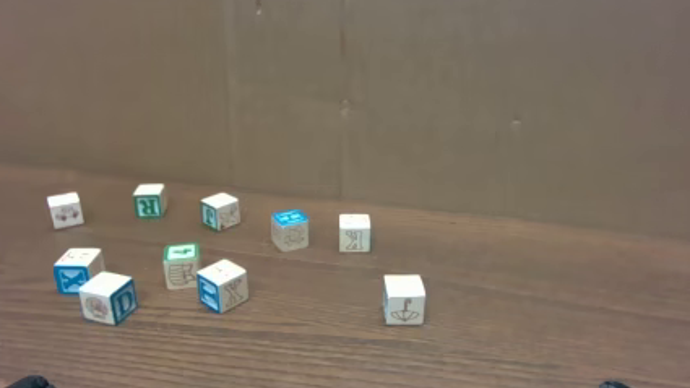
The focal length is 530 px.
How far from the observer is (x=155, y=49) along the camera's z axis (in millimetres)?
664

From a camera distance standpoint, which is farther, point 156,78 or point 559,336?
point 156,78

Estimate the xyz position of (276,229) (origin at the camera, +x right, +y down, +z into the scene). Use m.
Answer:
(-0.070, 0.037, 0.536)

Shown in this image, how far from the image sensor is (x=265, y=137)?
664mm

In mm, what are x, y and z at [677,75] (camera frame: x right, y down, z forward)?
(325, -115, 521)

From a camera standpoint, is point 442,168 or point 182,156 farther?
point 182,156

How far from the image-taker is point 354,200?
66.2 centimetres

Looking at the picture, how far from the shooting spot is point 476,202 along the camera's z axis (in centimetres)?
62.2

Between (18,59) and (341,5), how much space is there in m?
0.48

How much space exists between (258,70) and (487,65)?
264 millimetres

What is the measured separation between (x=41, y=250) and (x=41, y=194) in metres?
0.17

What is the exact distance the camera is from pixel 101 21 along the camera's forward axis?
2.207 feet

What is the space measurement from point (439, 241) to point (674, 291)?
0.718 ft

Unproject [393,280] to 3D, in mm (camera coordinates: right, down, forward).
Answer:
(40, 70, 429)

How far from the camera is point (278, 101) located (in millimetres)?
641

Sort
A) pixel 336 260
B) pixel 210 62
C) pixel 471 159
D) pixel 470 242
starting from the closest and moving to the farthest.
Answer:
pixel 336 260 → pixel 470 242 → pixel 471 159 → pixel 210 62

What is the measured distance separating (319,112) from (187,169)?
0.688ft

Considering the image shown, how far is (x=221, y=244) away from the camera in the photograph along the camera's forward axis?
54.9cm

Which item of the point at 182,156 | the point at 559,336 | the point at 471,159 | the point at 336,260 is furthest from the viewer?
the point at 182,156

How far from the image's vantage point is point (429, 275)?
19.57 inches

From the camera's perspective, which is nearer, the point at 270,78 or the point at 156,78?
the point at 270,78

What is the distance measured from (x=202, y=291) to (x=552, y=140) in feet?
1.30

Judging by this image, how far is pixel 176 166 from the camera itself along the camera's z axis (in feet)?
2.35
